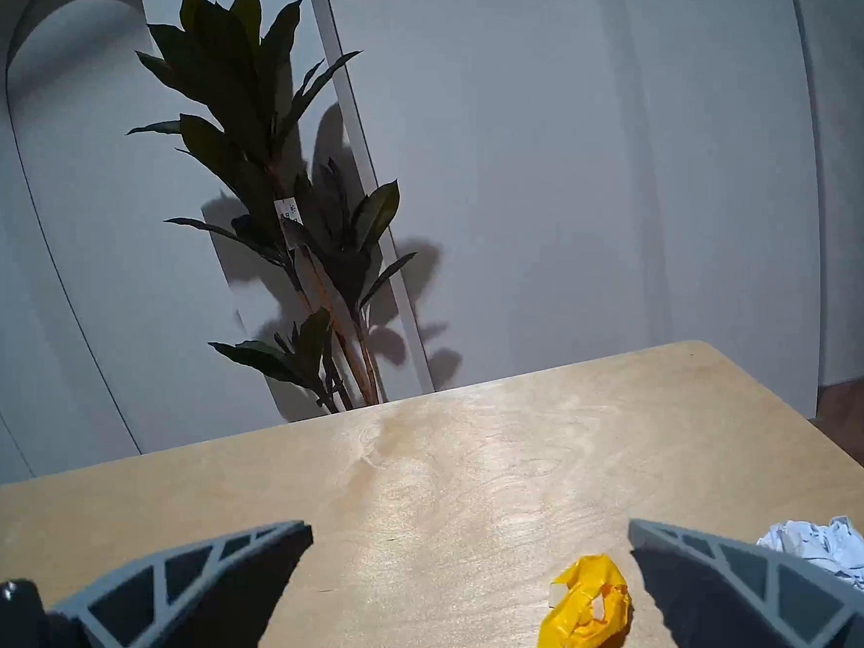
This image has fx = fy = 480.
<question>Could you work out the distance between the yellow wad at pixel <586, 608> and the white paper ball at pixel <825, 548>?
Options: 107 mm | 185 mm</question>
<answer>107 mm</answer>
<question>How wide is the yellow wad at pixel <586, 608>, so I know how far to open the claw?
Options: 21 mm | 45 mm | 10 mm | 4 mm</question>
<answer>45 mm</answer>
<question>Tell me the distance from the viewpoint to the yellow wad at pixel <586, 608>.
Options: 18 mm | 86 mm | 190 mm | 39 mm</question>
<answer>190 mm</answer>
